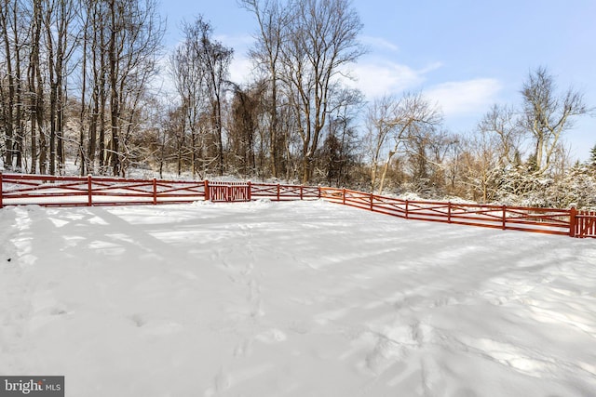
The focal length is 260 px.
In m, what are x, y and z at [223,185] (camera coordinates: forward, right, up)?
(15.28, -4.35, 0.77)

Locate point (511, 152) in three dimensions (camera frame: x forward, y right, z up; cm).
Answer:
(2503, 2057, 439)

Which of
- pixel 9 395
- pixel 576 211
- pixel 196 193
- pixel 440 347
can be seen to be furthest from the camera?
pixel 196 193

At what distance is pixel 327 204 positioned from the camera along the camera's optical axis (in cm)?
1662

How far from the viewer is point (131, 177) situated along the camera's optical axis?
20938 mm

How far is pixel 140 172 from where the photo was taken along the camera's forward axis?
85.7 ft

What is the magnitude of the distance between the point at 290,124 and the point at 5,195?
28.1 meters

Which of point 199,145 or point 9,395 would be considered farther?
point 199,145

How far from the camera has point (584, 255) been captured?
24.6 feet

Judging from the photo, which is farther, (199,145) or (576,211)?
(199,145)

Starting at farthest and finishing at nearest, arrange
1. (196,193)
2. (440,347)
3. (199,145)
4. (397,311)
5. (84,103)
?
(199,145)
(84,103)
(196,193)
(397,311)
(440,347)

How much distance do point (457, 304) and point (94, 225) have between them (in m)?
8.33

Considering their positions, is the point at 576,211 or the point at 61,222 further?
the point at 576,211

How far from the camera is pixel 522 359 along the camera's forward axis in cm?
277

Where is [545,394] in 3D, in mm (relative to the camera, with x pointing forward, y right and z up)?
(2303, 2189, -1740)

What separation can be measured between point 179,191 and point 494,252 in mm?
14464

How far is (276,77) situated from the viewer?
965 inches

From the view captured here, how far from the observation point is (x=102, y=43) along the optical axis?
17562 millimetres

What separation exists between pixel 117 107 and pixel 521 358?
22.7 meters

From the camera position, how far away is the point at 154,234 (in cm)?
629

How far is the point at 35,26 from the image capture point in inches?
577

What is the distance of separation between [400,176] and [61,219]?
1571 inches

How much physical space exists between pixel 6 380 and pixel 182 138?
25.0 metres
